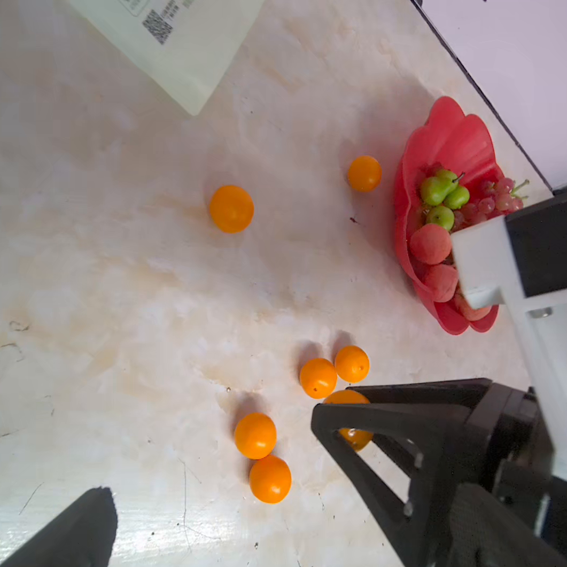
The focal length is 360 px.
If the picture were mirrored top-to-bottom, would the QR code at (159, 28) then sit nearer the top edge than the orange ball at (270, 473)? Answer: no
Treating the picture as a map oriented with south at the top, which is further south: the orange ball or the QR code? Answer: the QR code
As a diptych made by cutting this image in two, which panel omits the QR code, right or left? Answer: right
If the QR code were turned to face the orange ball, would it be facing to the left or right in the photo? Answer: right
